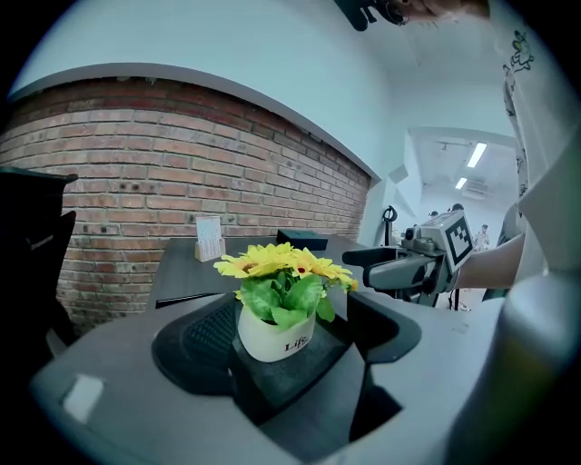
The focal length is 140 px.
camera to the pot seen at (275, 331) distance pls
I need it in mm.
151
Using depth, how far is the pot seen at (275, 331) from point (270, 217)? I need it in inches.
25.5
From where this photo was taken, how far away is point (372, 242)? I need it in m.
1.436
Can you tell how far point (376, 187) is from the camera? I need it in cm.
134.9
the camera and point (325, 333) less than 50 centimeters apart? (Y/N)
Y.
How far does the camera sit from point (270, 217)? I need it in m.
0.760
